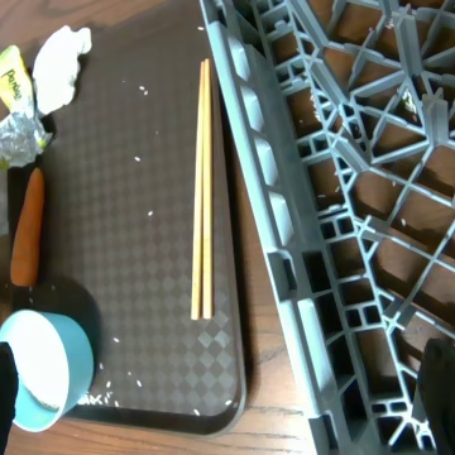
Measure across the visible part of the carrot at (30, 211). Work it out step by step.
Actual size ≈ 13.7 cm
Edges: (22, 286), (35, 168)
Size in pixels = √((35 - 22)² + (286 - 168)²) = 119 px
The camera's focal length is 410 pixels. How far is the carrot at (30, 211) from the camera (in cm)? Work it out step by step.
Depth = focal length · actual size / size in pixels = 410 · 13.7 / 119 = 47.2 cm
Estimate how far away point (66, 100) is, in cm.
46.7
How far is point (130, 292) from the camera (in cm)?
41.5
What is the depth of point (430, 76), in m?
0.282
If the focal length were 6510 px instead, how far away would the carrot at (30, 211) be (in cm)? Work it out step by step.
Depth = focal length · actual size / size in pixels = 6510 · 13.7 / 119 = 749.5 cm
